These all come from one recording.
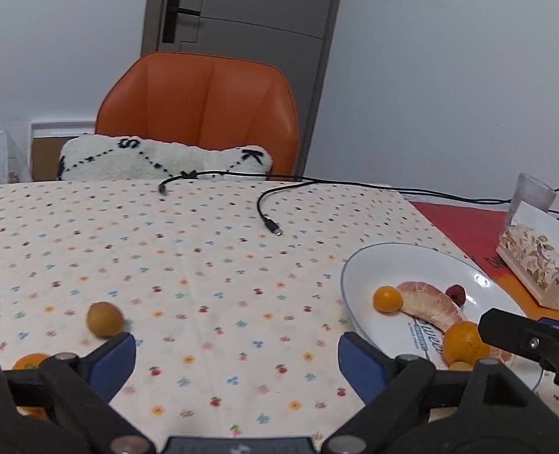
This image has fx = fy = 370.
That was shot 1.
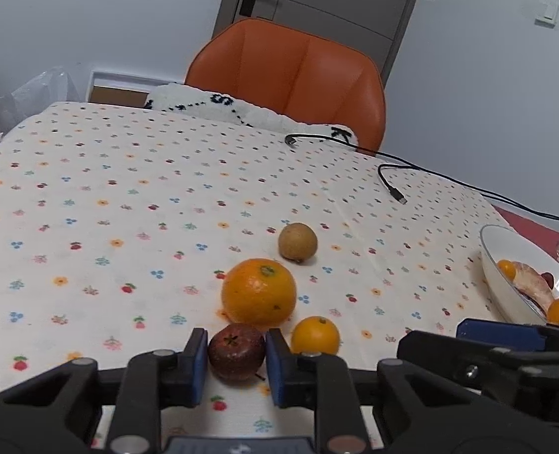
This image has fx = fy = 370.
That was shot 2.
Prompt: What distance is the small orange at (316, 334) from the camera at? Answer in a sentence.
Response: Measured from the camera, the small orange at (316, 334) is 17.5 centimetres away.

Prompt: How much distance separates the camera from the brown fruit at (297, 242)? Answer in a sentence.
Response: Along the camera's viewing axis, the brown fruit at (297, 242) is 24.9 centimetres out.

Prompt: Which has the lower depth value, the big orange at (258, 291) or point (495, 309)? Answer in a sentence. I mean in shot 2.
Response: Of point (495, 309) and the big orange at (258, 291), the one nearer the lens is the big orange at (258, 291).

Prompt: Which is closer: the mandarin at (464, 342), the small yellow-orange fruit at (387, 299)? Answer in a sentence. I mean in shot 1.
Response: When the mandarin at (464, 342) and the small yellow-orange fruit at (387, 299) are compared by distance to the camera, the closer is the mandarin.

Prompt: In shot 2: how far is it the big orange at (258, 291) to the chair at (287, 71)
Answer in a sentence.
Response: The distance separating the big orange at (258, 291) and the chair at (287, 71) is roughly 80.9 centimetres.

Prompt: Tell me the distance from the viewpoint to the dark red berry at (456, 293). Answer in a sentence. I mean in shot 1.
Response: The estimated depth of the dark red berry at (456, 293) from the camera is 34.1 centimetres.

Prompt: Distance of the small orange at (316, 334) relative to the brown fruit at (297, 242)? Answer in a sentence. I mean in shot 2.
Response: Taking depth into account, the brown fruit at (297, 242) and the small orange at (316, 334) are 8.5 centimetres apart.

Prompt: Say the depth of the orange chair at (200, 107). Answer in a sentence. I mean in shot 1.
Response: The orange chair at (200, 107) appears at a camera distance of 86.1 centimetres.

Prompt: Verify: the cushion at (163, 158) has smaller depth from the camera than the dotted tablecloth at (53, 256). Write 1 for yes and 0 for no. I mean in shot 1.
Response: 0

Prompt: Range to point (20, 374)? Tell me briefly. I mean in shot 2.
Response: From the lens, point (20, 374) is about 11.8 centimetres away.

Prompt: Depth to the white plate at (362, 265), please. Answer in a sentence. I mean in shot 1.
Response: As far as I can tell, the white plate at (362, 265) is 33.6 centimetres from the camera.

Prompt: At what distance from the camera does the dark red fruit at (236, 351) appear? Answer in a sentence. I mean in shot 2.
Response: As far as I can tell, the dark red fruit at (236, 351) is 14.0 centimetres from the camera.

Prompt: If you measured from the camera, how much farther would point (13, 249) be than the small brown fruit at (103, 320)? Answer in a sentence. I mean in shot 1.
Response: From the camera, point (13, 249) is more distant than the small brown fruit at (103, 320) by 6.3 centimetres.

